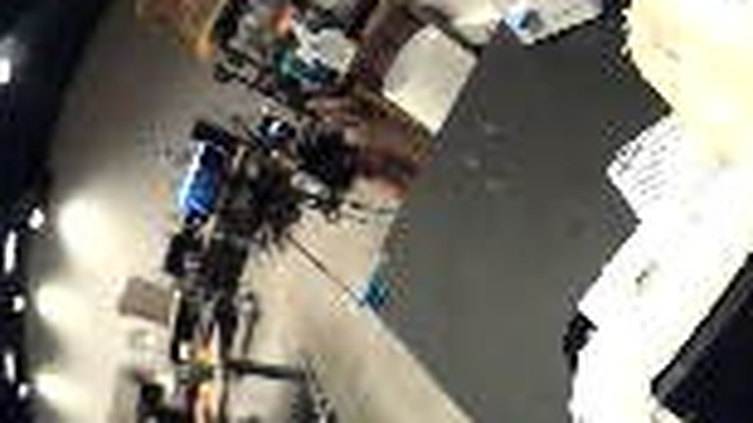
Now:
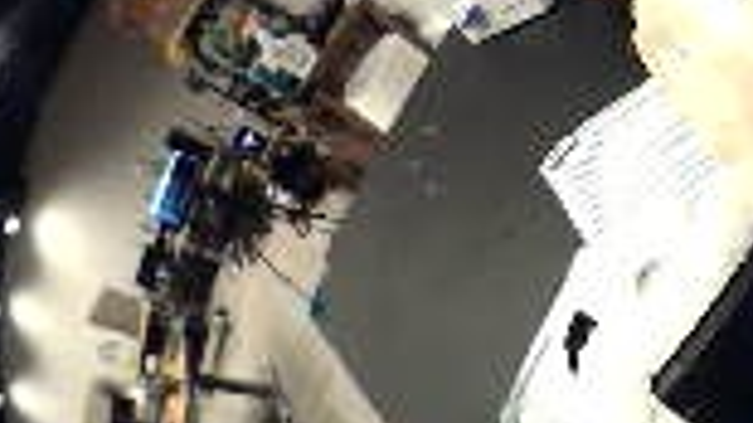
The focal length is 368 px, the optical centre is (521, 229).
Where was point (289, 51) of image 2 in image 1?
[326, 45]
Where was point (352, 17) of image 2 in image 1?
[387, 11]
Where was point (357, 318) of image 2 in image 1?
[423, 307]
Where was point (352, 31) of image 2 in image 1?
[388, 25]
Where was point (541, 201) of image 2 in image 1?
[607, 201]
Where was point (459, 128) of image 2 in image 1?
[518, 128]
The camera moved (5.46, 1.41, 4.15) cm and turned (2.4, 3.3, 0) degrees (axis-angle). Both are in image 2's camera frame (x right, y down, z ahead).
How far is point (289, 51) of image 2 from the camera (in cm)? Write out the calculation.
Same point in image 1: (326, 45)
Lens distortion: too large to triangulate
Depth by eye: about 100.0 cm
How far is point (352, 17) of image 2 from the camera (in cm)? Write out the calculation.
Same point in image 1: (387, 11)
Lens distortion: too large to triangulate
Depth by eye: about 109.5 cm
